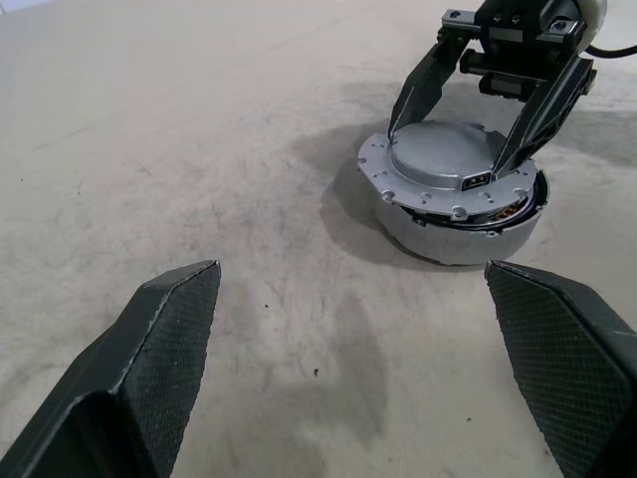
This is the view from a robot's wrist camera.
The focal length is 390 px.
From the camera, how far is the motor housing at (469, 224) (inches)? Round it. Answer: The camera is 7 in from the motor housing at (469, 224).
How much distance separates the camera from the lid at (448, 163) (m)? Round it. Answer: Somewhere near 0.20 m.
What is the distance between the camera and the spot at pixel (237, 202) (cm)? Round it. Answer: The depth is 25 cm.
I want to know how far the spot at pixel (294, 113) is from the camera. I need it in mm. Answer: Close to 319 mm.
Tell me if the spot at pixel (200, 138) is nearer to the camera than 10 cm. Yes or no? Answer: no
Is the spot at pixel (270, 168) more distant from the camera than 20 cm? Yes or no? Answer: yes
